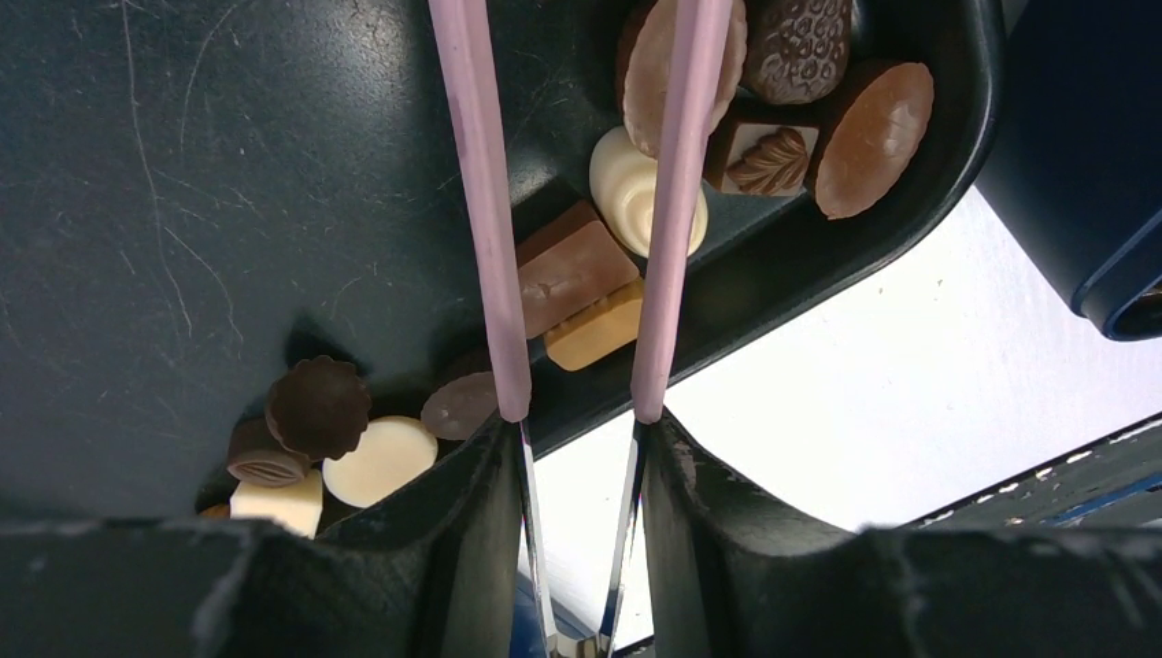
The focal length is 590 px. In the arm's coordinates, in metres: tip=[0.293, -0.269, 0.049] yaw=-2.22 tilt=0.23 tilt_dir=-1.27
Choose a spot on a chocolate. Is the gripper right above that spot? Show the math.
Chocolate: at (321, 398)
Going straight down, the gripper lands at: (572, 352)
Error right in the image: about -0.072 m
Error up in the image: about -0.011 m
Image right, in the arm's axes = (cos(yaw), sin(yaw)) = (cos(-2.22), sin(-2.22)) = (-0.605, -0.797)
Image up, in the arm's axes = (-sin(yaw), cos(yaw)) = (0.797, -0.605)
Move = error right * image right + error up * image up = -0.072 * (-0.605, -0.797) + (-0.011) * (0.797, -0.605) = (0.035, 0.064) m
New position = tip + move = (0.293, -0.269) + (0.035, 0.064) = (0.328, -0.205) m
Distance to move = sqrt(0.035^2 + 0.064^2) = 0.073 m
Lined up (within 0.02 m)? 0.073 >= 0.02, so no
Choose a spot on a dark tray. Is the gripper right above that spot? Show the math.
Dark tray: at (236, 239)
Going straight down, the gripper lands at: (572, 352)
Error right in the image: about -0.082 m
Error up in the image: about 0.034 m
Image right, in the arm's axes = (cos(yaw), sin(yaw)) = (cos(-2.22), sin(-2.22)) = (-0.605, -0.797)
Image up, in the arm's axes = (-sin(yaw), cos(yaw)) = (0.797, -0.605)
Move = error right * image right + error up * image up = -0.082 * (-0.605, -0.797) + 0.034 * (0.797, -0.605) = (0.077, 0.045) m
New position = tip + move = (0.293, -0.269) + (0.077, 0.045) = (0.370, -0.224) m
Distance to move = sqrt(0.077^2 + 0.045^2) = 0.089 m
Lined up (within 0.02 m)? 0.089 >= 0.02, so no
